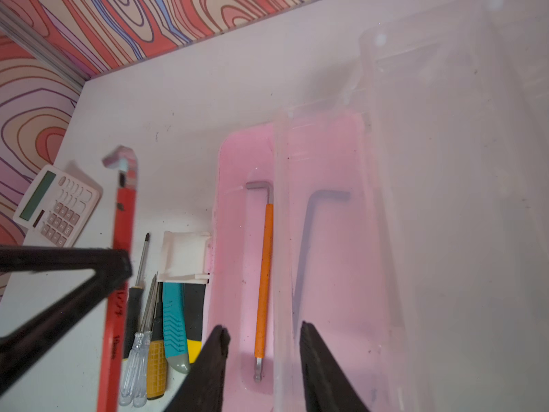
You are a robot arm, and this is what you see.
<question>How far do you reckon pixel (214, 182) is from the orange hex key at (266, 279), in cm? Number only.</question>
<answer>15.9</answer>
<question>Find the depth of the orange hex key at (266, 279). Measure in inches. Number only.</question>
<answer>10.5</answer>
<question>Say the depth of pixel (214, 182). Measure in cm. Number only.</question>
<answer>34.3</answer>
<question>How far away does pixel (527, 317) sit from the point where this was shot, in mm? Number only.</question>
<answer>202</answer>
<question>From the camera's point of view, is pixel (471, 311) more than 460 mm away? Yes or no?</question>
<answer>no</answer>
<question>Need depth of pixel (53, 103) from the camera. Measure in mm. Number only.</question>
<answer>559</answer>
